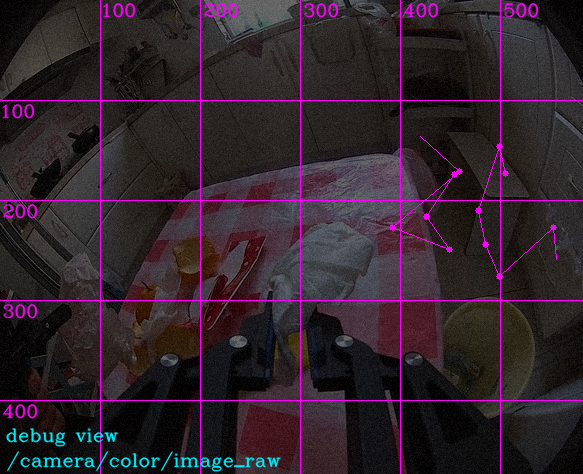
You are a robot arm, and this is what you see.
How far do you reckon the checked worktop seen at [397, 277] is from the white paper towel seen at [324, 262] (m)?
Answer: 0.141 m
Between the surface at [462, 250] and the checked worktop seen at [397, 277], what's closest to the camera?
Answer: the checked worktop seen at [397, 277]
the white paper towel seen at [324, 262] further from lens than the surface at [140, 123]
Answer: no
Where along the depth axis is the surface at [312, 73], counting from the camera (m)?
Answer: 0.777 m
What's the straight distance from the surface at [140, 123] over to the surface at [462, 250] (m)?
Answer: 1.820 m
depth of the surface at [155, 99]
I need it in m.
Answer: 0.936 m
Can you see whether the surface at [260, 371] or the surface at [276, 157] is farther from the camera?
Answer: the surface at [276, 157]
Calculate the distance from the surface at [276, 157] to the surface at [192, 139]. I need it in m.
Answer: 0.534 m
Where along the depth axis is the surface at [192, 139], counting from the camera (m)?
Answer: 1.162 m
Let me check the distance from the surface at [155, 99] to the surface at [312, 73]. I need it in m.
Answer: 0.916 m
